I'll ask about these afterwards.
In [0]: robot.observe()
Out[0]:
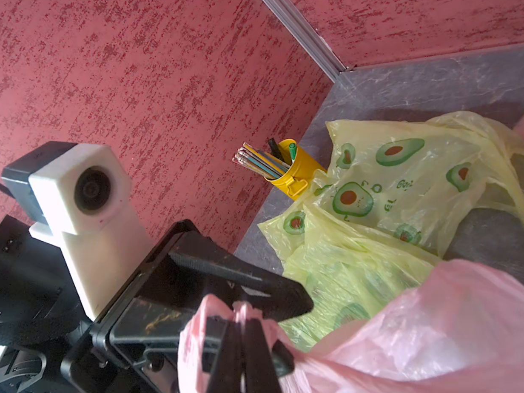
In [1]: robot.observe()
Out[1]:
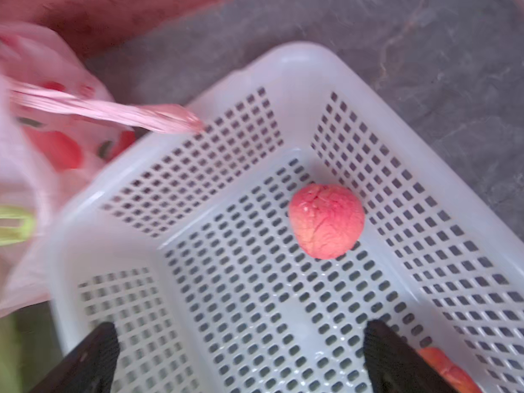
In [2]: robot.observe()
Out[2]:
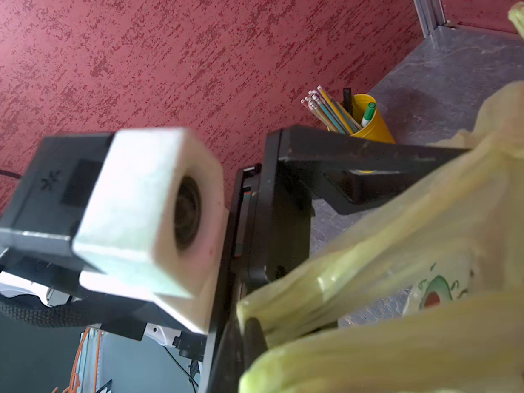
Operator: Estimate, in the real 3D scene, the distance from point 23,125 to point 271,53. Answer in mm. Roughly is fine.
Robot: 523 mm
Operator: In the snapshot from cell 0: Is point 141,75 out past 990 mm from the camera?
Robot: nope
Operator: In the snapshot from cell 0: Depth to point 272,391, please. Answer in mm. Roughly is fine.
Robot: 70 mm
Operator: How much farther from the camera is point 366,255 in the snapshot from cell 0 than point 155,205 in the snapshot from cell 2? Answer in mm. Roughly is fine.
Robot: 359 mm
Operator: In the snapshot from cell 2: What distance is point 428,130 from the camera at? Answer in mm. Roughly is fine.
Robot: 566 mm
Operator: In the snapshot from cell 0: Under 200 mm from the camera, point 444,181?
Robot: nope
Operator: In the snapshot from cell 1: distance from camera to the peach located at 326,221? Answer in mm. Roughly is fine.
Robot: 227 mm
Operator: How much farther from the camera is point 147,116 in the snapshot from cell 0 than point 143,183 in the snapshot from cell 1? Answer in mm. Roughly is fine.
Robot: 382 mm
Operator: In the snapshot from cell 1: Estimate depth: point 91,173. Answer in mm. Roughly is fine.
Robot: 242 mm
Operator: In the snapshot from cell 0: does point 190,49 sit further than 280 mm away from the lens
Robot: yep
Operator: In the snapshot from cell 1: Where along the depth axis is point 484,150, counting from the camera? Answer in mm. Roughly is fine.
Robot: 280 mm
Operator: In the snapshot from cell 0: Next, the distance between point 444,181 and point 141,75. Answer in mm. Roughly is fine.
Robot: 577 mm
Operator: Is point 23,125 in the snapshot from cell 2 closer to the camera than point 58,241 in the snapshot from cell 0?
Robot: nope
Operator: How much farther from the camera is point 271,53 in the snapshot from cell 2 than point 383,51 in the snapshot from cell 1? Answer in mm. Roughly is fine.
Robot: 294 mm
